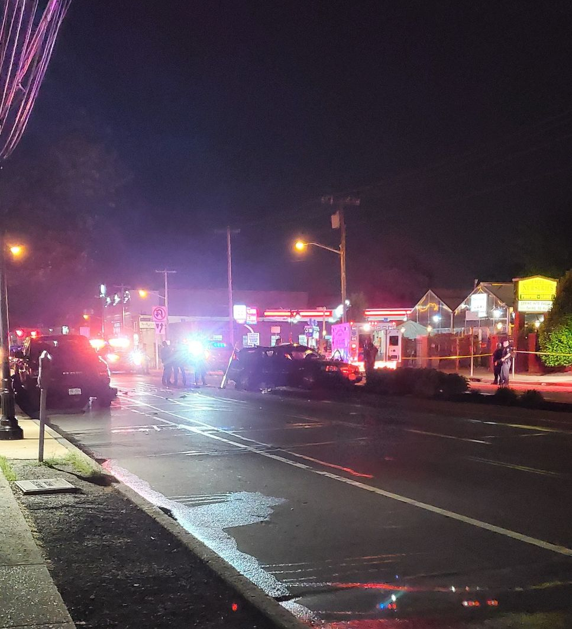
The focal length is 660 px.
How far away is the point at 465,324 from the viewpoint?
1490 inches

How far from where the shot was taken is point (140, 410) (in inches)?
696

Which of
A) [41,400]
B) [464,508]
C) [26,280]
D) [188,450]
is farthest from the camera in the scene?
[26,280]

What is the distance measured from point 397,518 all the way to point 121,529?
2.85 meters

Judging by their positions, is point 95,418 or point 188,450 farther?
point 95,418

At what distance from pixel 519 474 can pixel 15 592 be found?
668cm

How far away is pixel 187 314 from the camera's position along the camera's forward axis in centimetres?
5747

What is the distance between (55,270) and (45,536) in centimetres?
2724

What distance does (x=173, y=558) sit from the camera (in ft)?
17.3

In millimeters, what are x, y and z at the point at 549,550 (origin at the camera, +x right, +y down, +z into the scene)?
(2360, 2111, 5875)

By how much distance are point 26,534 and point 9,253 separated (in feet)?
93.4

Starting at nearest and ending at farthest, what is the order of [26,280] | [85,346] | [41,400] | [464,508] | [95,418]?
[464,508]
[41,400]
[95,418]
[85,346]
[26,280]

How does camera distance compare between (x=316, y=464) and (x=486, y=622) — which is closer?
(x=486, y=622)

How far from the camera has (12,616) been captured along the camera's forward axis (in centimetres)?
405

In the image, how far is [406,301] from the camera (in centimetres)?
7512

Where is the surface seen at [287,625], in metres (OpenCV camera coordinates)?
(0.01, 1.88, 3.96)

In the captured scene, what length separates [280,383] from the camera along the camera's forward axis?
23.7 m

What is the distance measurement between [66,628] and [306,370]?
63.6 ft

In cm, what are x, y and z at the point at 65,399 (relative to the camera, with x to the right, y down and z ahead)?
(-653, 251, 1948)

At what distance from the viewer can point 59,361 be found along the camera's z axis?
1884cm

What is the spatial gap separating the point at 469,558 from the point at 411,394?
1429cm

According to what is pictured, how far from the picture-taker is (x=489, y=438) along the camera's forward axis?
12109 millimetres

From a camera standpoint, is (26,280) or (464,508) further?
(26,280)
